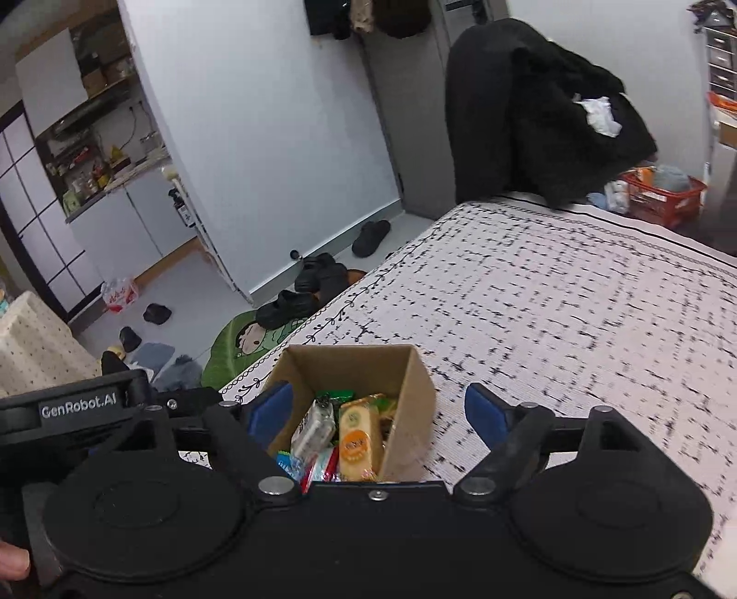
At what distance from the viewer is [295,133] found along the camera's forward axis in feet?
4.16

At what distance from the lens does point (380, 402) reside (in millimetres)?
333

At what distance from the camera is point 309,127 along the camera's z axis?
50.91 inches

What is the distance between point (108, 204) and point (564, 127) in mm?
2500

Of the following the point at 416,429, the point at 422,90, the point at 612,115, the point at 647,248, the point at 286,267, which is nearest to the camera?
the point at 416,429

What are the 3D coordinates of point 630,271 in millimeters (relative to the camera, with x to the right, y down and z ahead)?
(366, -47, 399)

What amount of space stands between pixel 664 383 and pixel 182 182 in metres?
1.55

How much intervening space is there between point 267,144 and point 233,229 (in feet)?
1.21

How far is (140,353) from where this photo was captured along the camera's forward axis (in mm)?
1401

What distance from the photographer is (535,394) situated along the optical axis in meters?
0.33

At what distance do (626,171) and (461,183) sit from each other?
378 millimetres

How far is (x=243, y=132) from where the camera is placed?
113.7cm

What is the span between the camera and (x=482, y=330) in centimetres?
41.9

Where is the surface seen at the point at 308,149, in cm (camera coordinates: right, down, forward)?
(-29.5, -65.8, 133.2)

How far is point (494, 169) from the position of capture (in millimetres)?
587

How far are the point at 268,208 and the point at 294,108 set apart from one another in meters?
0.43

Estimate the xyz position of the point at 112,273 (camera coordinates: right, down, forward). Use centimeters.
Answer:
(-188.2, -21.7, 188.8)

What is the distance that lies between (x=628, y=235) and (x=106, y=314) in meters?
2.79

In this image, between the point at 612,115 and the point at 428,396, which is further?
the point at 612,115

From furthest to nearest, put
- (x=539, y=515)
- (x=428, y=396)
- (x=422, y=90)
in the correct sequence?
(x=422, y=90)
(x=428, y=396)
(x=539, y=515)

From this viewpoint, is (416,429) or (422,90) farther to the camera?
(422,90)

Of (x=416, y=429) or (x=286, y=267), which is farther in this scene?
(x=286, y=267)

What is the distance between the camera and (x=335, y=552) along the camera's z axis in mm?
41
